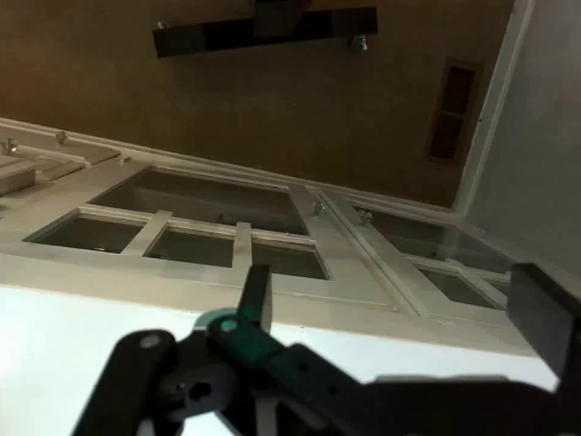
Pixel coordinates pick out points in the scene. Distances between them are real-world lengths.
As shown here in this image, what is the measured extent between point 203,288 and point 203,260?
12.4 centimetres

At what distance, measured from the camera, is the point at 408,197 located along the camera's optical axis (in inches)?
59.92

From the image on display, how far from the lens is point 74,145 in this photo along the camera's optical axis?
42.49 inches

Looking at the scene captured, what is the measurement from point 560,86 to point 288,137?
774 millimetres

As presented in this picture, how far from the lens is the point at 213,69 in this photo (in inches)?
52.18

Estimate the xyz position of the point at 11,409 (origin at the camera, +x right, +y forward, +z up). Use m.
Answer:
(-0.240, 0.393, -0.165)

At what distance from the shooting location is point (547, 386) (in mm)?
443

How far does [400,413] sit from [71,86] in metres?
1.419

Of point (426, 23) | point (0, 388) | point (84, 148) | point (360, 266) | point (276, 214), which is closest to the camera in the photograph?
point (0, 388)

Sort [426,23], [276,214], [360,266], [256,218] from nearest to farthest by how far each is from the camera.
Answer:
1. [360,266]
2. [256,218]
3. [276,214]
4. [426,23]

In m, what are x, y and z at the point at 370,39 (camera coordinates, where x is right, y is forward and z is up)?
(0.246, 1.365, 0.553)

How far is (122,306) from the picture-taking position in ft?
1.231

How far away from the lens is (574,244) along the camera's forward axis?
1.004m

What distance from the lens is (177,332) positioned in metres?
0.386

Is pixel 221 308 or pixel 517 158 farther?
pixel 517 158

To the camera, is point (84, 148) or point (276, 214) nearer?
point (276, 214)

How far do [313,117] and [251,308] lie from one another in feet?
4.347

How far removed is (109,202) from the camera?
2.452ft

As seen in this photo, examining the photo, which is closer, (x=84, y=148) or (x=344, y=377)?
(x=344, y=377)

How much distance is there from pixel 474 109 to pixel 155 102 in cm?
101.1

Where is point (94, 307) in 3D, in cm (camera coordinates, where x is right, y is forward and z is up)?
(-16.1, 37.3, -7.4)

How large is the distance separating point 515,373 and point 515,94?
3.827 feet

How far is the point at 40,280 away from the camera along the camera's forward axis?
1.242 feet
